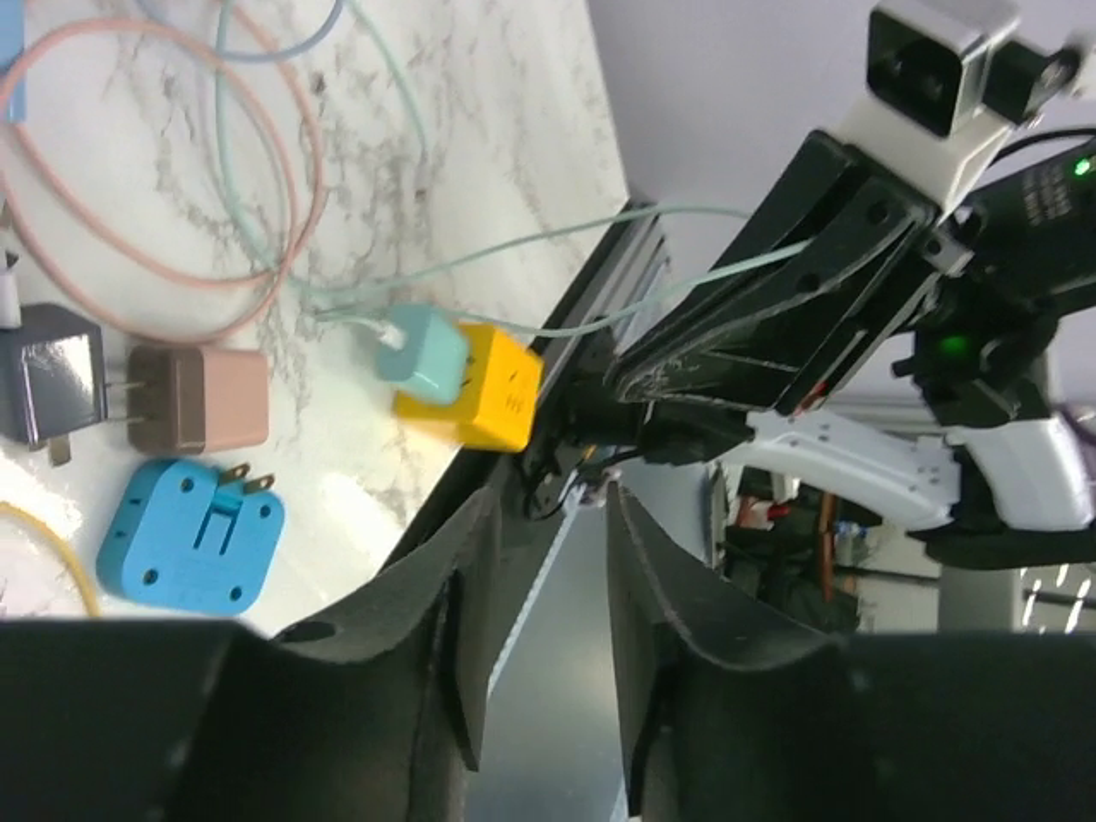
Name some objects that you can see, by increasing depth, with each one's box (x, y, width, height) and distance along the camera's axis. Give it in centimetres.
black charger plug: [0, 303, 106, 163]; 20.2 cm
yellow cable: [0, 502, 101, 114]; 23.3 cm
brown charger plug: [127, 344, 142, 112]; 24.5 cm
blue power adapter: [96, 459, 188, 157]; 25.9 cm
blue cable: [137, 0, 207, 65]; 31.6 cm
teal charger plug: [373, 303, 96, 103]; 33.7 cm
light green cable: [317, 241, 493, 96]; 34.6 cm

